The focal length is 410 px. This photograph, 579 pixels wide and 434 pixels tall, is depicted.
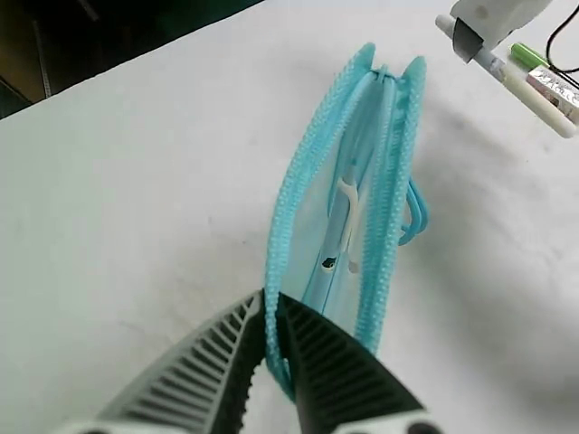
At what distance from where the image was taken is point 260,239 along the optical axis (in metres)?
0.311

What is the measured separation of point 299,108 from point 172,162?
0.374 ft

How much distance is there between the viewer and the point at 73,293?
32.2 centimetres

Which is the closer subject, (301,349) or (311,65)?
(301,349)

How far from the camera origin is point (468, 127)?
1.022 feet

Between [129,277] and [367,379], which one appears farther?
[129,277]

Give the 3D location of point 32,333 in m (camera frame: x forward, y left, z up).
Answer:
(0.317, 0.191, -0.093)

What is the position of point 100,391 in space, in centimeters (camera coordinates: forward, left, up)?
(29.5, 12.8, -12.9)

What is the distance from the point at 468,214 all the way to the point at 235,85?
0.695ft

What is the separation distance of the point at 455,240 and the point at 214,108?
0.709 feet

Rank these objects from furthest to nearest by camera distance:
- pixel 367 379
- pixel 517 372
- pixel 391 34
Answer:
pixel 391 34 → pixel 517 372 → pixel 367 379

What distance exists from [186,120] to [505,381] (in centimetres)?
29.9

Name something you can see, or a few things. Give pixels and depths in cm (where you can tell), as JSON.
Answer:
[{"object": "white pen", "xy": [346, 227]}, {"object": "marker", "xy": [534, 59], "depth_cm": 31.3}, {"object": "held pen", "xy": [520, 86]}, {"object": "blue mesh pouch", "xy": [380, 208]}]

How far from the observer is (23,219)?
13.69 inches

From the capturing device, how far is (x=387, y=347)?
10.59 inches

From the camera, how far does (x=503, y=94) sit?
0.314 metres

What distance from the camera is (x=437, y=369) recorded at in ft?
0.852

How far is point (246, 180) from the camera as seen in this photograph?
32.7 cm
